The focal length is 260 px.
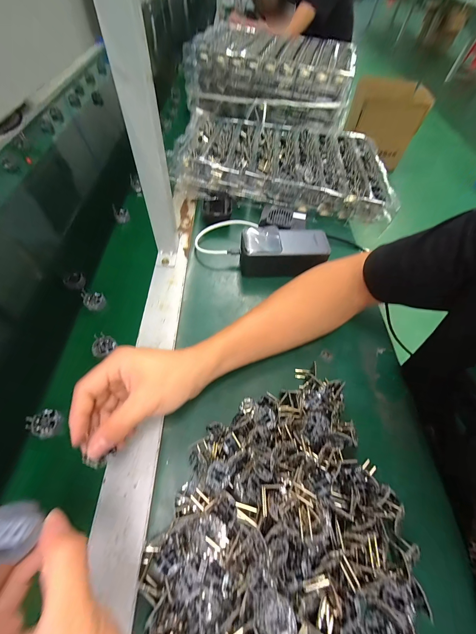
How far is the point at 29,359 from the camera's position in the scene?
62.8 centimetres

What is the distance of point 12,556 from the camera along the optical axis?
0.147 metres

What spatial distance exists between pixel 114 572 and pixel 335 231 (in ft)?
1.733

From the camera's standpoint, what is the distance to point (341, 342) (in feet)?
1.144

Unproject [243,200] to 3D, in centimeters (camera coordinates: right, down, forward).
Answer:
(1.0, -20.8, 46.0)

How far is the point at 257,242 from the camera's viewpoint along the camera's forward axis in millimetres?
379

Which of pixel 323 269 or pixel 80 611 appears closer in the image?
pixel 80 611

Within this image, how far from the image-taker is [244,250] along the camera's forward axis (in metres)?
0.375

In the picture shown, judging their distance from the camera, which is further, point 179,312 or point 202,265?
point 202,265

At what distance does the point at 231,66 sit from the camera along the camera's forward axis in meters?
0.629

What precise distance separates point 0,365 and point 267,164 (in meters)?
0.717

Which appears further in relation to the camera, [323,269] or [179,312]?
[179,312]

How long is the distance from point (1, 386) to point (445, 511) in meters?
0.810

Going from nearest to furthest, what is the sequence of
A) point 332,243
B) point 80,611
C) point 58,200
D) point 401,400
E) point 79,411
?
1. point 80,611
2. point 79,411
3. point 401,400
4. point 332,243
5. point 58,200

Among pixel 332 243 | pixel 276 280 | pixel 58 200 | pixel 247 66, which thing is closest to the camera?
pixel 276 280

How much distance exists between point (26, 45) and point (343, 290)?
0.721 meters

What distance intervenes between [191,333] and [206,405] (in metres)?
0.096

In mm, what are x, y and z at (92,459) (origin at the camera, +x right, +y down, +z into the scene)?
(-118, 116, 209)

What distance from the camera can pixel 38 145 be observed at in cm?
63.6

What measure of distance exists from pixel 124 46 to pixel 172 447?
378 millimetres

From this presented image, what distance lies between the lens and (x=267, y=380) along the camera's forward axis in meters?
0.322

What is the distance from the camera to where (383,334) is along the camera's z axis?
36.0 centimetres

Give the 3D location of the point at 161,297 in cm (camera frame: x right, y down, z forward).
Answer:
(-11.0, -2.9, 37.4)
